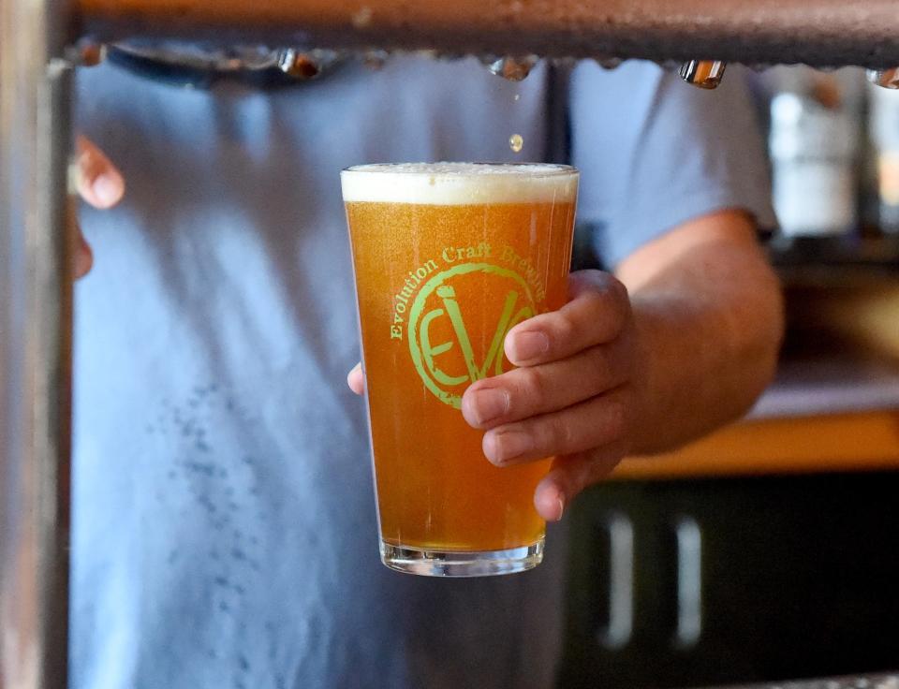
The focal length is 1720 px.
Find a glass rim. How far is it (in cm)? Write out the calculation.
Location: (449, 164)
Edge pixels: (340, 171), (576, 168)
Apparent size = sqrt((576 - 340)^2 + (171 - 168)^2) = 236 px
Real size: about 8.7 cm
Depth = focal length * real size / apparent size = 1720 * 8.7 / 236 = 63.4 cm
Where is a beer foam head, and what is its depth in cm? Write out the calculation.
Location: (460, 183)
Edge pixels: (342, 183), (576, 183)
Apparent size = 576 - 342 = 234 px
Real size: about 8.5 cm
Depth = focal length * real size / apparent size = 1720 * 8.5 / 234 = 62.5 cm
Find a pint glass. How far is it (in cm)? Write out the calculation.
Location: (450, 343)
Edge pixels: (445, 573), (459, 163)
Apparent size = sqrt((459 - 445)^2 + (573 - 163)^2) = 410 px
Real size: about 14.9 cm
Depth = focal length * real size / apparent size = 1720 * 14.9 / 410 = 62.5 cm
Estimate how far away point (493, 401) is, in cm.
60.2
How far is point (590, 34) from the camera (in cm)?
45.2
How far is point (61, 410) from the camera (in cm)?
44.3
